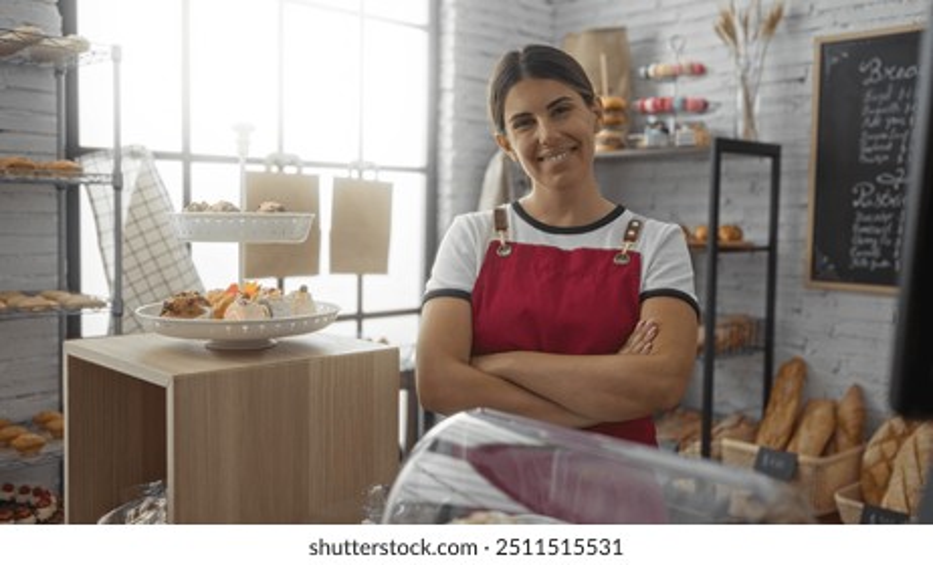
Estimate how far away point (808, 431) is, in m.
3.225
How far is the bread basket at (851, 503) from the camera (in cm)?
297.7
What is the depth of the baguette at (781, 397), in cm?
338.7
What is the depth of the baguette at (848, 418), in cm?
323.2
